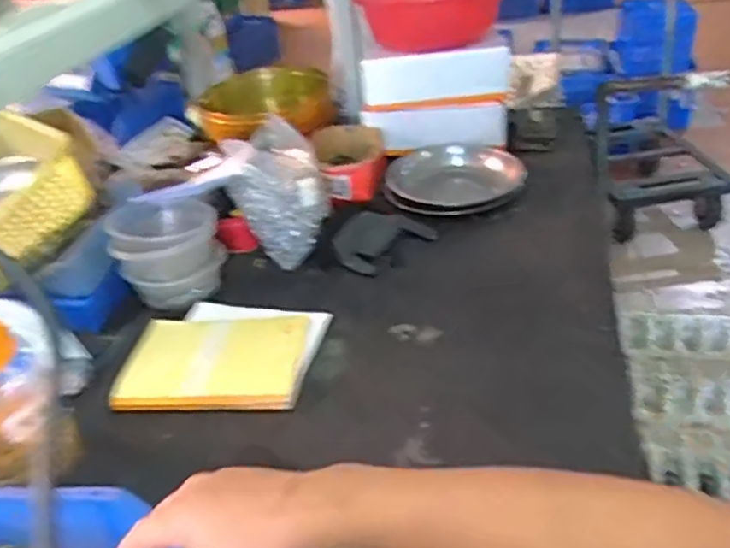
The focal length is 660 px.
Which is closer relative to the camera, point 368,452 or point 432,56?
point 368,452

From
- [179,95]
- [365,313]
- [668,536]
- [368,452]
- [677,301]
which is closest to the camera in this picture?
[668,536]

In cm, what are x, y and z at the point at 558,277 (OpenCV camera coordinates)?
(23.4, 0.4, 79.4)

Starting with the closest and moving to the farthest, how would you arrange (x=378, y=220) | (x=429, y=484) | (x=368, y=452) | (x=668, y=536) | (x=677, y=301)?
(x=668, y=536) < (x=429, y=484) < (x=368, y=452) < (x=378, y=220) < (x=677, y=301)

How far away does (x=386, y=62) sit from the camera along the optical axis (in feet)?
3.441

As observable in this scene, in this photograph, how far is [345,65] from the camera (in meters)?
1.188

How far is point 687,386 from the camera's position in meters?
1.094

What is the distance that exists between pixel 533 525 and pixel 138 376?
54.7 cm

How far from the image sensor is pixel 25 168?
912 millimetres

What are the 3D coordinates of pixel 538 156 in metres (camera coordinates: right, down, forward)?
(0.289, -0.195, 1.089)

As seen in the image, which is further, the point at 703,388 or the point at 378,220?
the point at 703,388

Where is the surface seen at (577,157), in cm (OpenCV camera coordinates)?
(35.2, -19.3, 108.6)

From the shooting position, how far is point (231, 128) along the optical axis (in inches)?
43.68

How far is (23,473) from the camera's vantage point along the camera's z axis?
623 mm

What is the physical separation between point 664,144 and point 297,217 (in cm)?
163.8

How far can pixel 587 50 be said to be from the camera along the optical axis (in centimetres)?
246.8

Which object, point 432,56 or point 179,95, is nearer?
point 432,56

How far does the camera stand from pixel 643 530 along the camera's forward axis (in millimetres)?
325

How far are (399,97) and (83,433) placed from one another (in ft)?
2.340

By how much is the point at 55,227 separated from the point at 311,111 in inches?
21.49

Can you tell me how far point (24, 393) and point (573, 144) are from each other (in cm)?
91.3

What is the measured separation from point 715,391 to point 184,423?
0.840 meters

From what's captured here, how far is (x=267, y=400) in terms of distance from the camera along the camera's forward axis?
0.709 meters
